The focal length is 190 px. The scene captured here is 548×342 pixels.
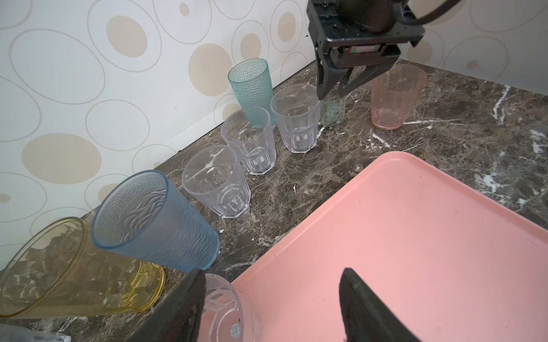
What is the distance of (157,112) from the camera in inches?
16.74

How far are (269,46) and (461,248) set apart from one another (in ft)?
1.711

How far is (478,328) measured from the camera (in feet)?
0.601

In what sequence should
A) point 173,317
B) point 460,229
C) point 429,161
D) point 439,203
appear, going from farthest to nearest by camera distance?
point 429,161, point 439,203, point 460,229, point 173,317

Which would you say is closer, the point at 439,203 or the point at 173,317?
the point at 173,317

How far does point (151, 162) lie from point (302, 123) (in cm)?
38.3

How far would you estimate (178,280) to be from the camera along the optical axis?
0.285 meters

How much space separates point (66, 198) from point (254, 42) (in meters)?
0.526

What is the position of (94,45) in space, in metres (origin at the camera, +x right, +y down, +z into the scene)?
(-0.295, -0.196, 0.320)

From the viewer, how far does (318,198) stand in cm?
30.3

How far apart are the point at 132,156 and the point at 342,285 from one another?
503mm

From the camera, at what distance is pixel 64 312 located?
7.15 inches

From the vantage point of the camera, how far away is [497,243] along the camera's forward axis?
0.216 metres

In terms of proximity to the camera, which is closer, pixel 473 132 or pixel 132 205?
pixel 132 205

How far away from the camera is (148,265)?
262mm

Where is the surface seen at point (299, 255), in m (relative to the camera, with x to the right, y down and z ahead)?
(0.037, 0.107, 0.258)

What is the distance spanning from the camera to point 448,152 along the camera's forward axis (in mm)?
296
